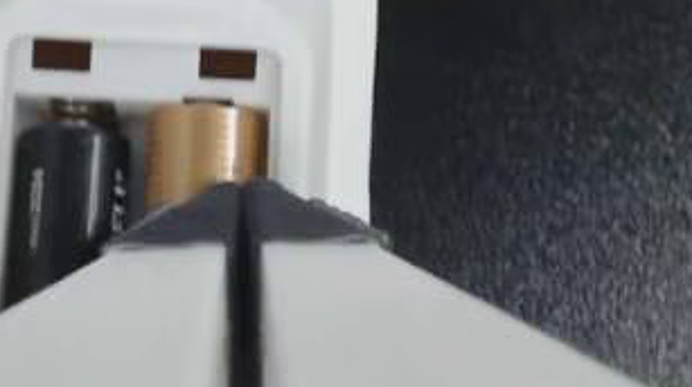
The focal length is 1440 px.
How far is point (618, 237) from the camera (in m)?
0.197
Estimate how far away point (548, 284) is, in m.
0.195
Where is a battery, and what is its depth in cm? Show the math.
Location: (73, 158)
Edges: (11, 201), (124, 210)
Span in the image = √((124 − 11)² + (210 − 201)²) = 113 px
Physical span ≈ 1.4 cm
Depth = focal length × physical span ÷ span in the image = 1440 × 1.4 ÷ 113 = 17.8 cm
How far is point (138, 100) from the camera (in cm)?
18.1
